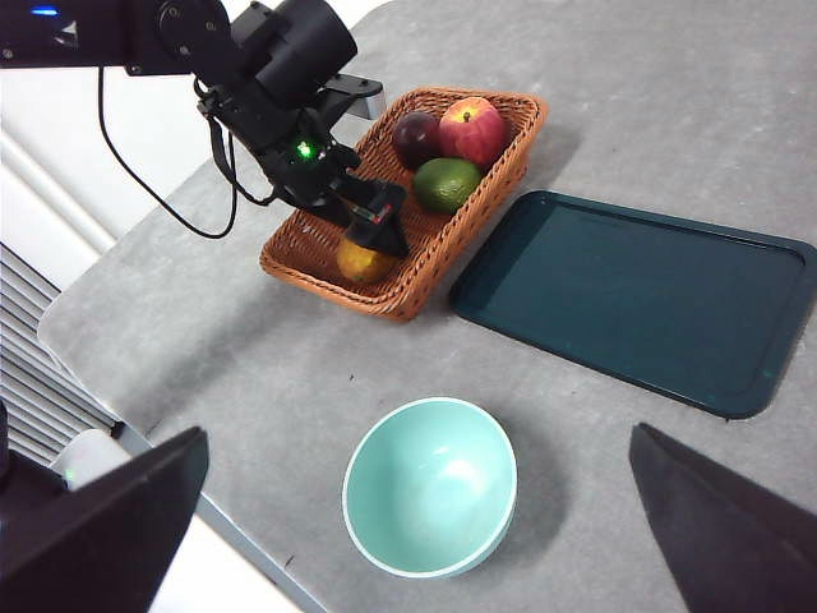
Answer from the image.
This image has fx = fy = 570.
Relative to the hand, does the dark teal plate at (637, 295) fall on the left or right? Answer: Right
Teleop check — nudging the hand 140 millimeters forward, would it still be short of the dark teal plate? Answer yes or no. Answer: Yes
